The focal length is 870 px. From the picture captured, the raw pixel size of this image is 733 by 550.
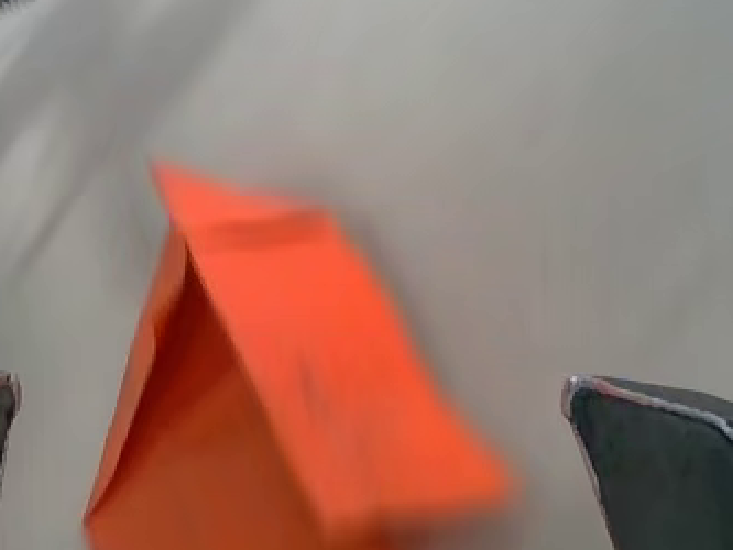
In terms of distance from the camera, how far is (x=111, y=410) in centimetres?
24.4

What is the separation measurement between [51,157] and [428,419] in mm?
246

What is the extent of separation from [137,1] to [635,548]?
32.9 cm

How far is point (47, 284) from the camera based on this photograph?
0.307m

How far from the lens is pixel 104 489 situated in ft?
0.734

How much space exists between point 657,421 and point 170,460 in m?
0.149

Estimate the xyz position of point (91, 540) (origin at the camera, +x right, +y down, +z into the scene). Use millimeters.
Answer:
(-73, 70, 219)

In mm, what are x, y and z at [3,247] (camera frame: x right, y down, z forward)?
(-152, -12, 345)

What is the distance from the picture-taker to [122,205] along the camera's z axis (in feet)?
0.977

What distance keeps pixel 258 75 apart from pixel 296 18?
22 millimetres

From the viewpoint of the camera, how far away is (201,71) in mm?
303

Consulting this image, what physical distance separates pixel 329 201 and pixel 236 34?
0.103 m

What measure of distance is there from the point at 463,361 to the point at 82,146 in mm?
221

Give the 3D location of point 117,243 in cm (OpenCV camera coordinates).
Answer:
(-8.5, -1.1, 28.7)

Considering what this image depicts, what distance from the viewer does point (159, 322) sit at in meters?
0.236

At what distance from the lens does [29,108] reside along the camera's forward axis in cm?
38.7

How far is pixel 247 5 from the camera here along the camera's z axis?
0.992ft

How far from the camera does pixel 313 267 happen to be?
7.78 inches
